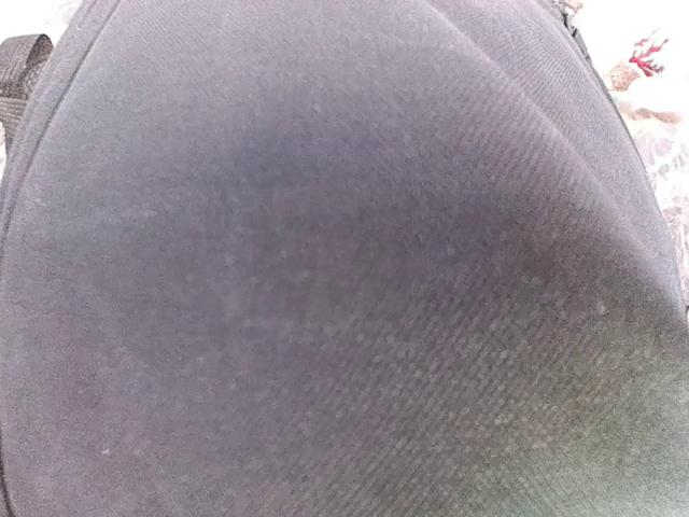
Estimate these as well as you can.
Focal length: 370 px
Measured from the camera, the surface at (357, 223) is 63 mm away.
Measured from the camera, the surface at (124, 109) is 76 mm away.
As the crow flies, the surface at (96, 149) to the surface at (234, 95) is 39 mm.
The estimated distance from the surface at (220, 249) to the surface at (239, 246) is 4 mm.
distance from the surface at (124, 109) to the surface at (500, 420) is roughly 106 mm
